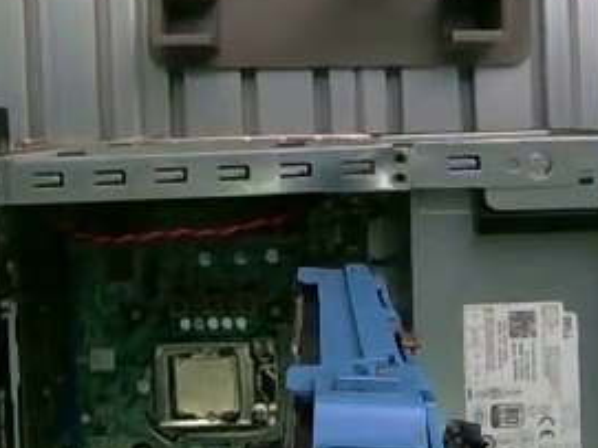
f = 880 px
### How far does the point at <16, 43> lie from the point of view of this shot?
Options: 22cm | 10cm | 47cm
47cm

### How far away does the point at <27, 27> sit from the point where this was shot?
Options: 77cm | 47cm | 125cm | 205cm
47cm

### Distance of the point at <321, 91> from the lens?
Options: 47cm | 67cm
47cm

